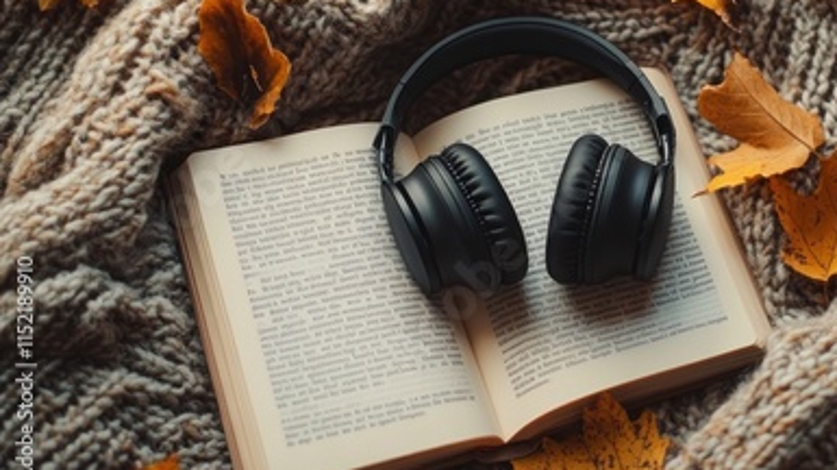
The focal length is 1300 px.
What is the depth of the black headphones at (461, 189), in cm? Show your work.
Endpoints: (373, 148), (675, 148)
Real size ≈ 21.6 cm
Apparent size = 675 - 373 = 302 px
Depth = focal length · real size / apparent size = 1300 · 21.6 / 302 = 93.0 cm
